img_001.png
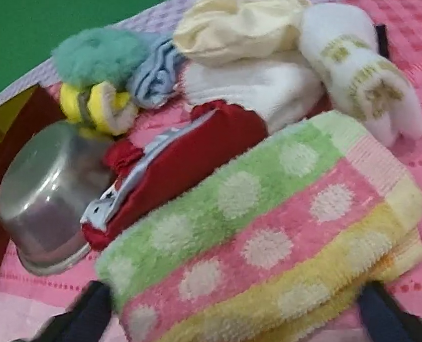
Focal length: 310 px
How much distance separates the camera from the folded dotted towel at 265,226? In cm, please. 10.5
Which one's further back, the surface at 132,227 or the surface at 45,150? surface at 45,150
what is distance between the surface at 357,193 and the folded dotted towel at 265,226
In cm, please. 3.5
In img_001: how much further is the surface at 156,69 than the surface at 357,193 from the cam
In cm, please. 12.9
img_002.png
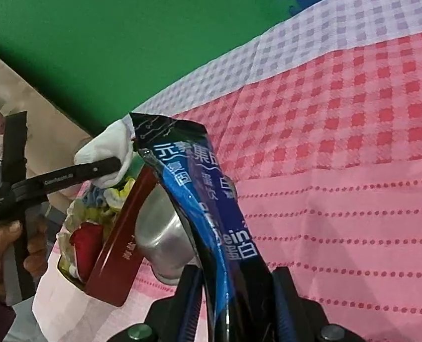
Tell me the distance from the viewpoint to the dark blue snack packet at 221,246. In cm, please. 9.9
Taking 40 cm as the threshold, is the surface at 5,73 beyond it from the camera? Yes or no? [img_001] Yes
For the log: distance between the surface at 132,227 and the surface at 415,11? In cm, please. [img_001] 28.9
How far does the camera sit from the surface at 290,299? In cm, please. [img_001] 9.2
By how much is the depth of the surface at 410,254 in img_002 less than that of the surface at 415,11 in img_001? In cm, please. 6.9
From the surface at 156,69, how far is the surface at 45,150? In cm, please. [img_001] 10.3
